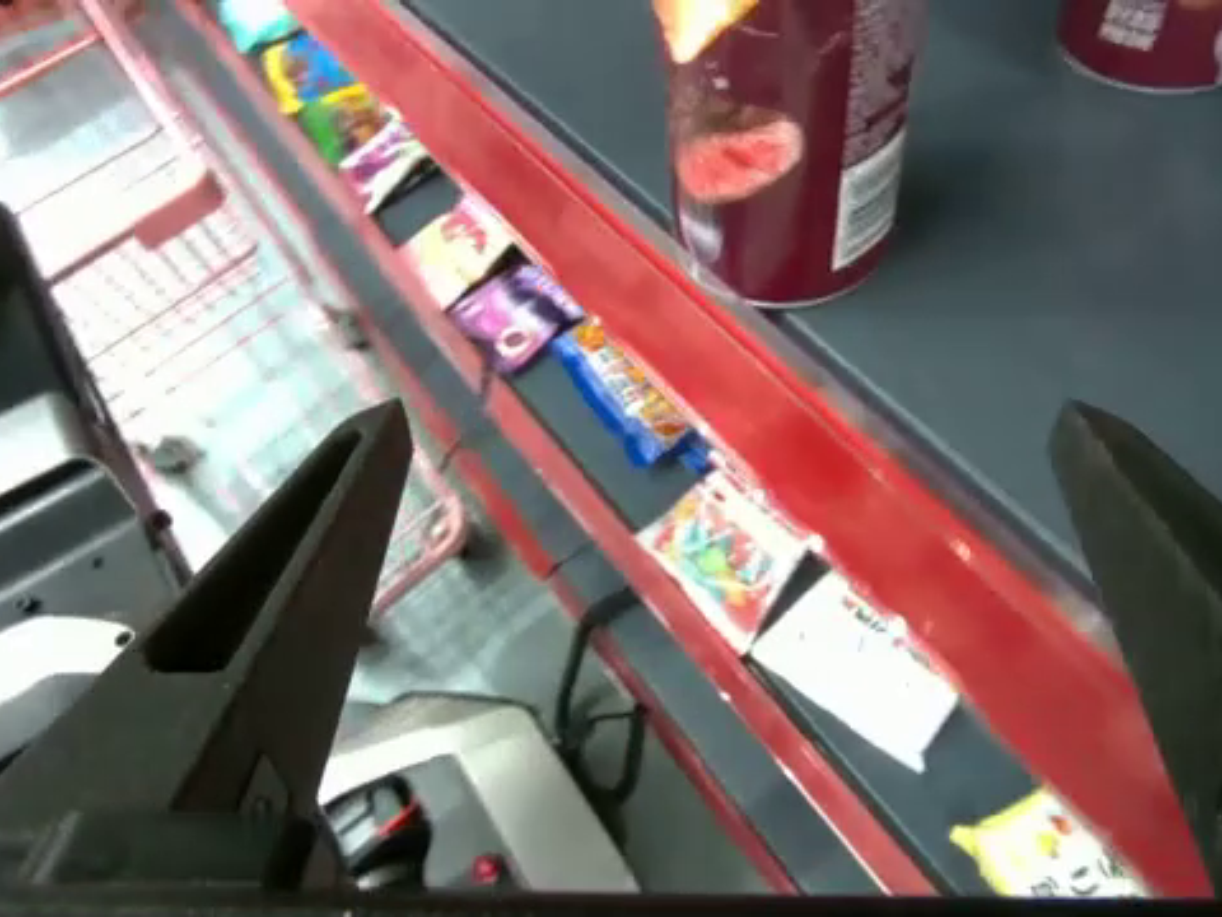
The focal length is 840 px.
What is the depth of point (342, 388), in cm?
138.5
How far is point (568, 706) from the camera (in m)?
1.08
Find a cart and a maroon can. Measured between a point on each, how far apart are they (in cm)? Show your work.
Cart: pixel (276, 368), depth ~ 142.7 cm
Maroon can: pixel (793, 67), depth ~ 17.4 cm
Offset across the image ~ 68.8 cm
Depth offset = 142.7 - 17.4 = 125.3 cm
Straight-line distance = sqrt(offset across the image**2 + depth offset**2) = sqrt(68.8**2 + 125.3**2) = 142.9 cm
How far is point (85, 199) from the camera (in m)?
0.66
